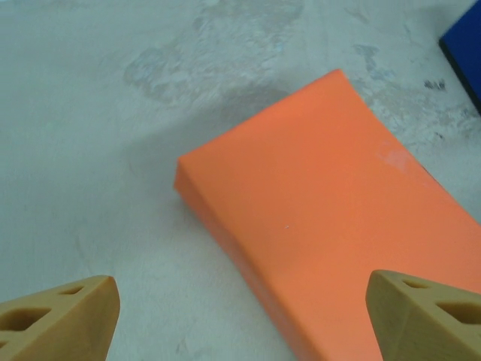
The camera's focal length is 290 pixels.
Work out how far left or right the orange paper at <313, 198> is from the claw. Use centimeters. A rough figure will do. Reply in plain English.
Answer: The left/right displacement of the orange paper at <313, 198> relative to the tool tip is 5 centimeters to the right.
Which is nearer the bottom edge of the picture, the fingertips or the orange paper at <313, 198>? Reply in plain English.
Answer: The fingertips are closer to the bottom edge than the orange paper at <313, 198>.
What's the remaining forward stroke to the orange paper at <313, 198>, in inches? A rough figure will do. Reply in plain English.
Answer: The forward distance from the fingertips along the approach axis to the orange paper at <313, 198> is 4 inches.
